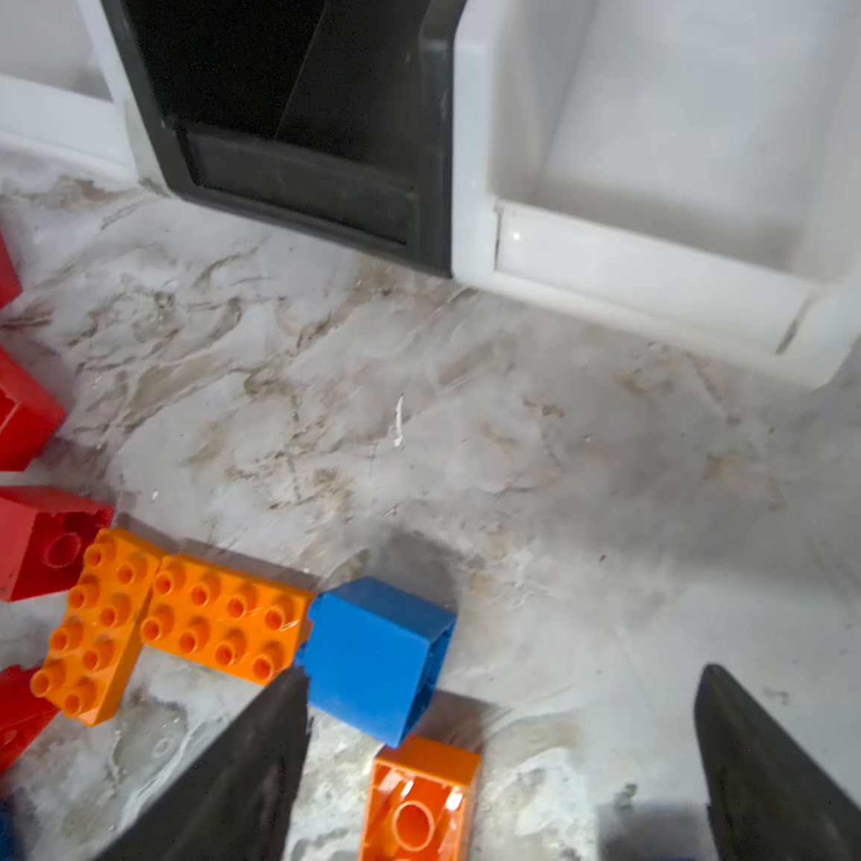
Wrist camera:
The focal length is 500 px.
Prompt: If only the right half of the picture were kept, would the part of the black bin at (286, 65) be cropped out?
Response: Yes

Prompt: Is less or more of the orange brick at (82, 679) found on the photo's right half than on its left half?
Response: Less

Prompt: Cutting the photo along a vertical line between the blue lego at (371, 657) and the orange brick at (82, 679), which half, right or left, would the orange brick at (82, 679) end up in?
Response: Left

Prompt: Which way should the wrist camera pan, right or left, to bring the white bin at (725, 130) to the middle of the image?
Response: Right

